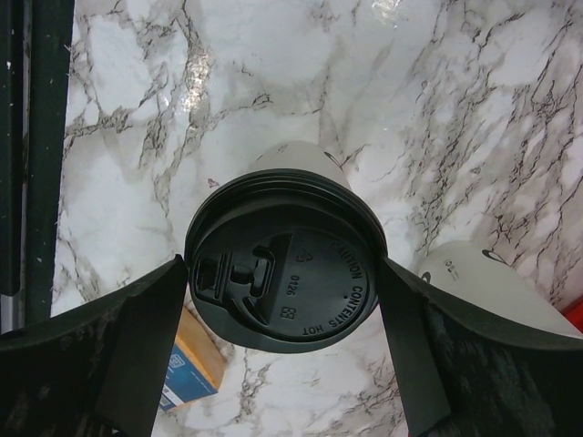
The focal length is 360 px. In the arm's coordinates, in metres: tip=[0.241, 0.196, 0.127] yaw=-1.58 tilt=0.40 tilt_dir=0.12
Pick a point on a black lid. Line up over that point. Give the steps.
Black lid: pixel (284, 243)
Going straight down, the gripper lands at: (279, 267)
Gap right in the image ≈ 0.003 m
Gap up in the image ≈ 0.016 m
Image right, in the arm's axes = (cos(yaw), sin(yaw)) = (cos(-1.58), sin(-1.58)) = (-0.009, -1.000)
Image up, in the arm's axes = (-sin(yaw), cos(yaw)) = (1.000, -0.009)
Move = gap right × image right + gap up × image up = 0.003 × (-0.009, -1.000) + 0.016 × (1.000, -0.009) = (0.016, -0.003) m
Goal = tip + move = (0.241, 0.196) + (0.016, -0.003) = (0.257, 0.193) m
Distance to move = √(0.016² + (-0.003)²) = 0.016 m
Lined up before the move (within 0.02 m)? 0.016 < 0.02, so yes
